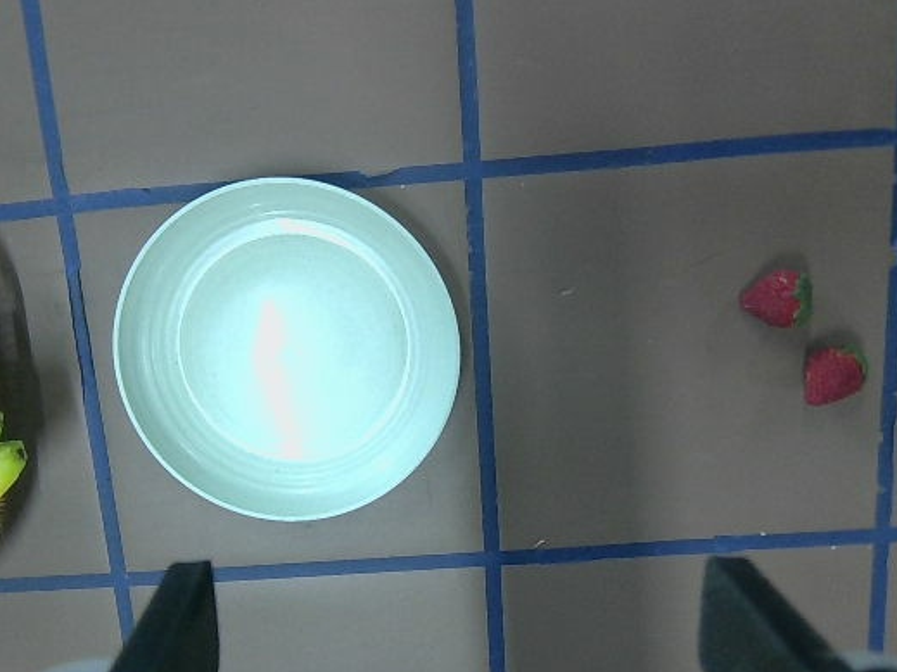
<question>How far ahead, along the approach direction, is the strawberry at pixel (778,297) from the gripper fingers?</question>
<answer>0.299 meters.</answer>
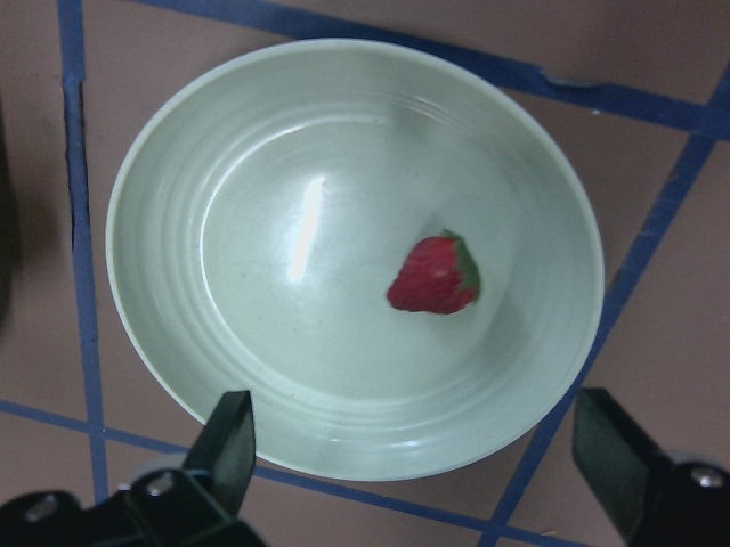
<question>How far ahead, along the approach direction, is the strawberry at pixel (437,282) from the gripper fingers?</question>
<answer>0.071 meters.</answer>
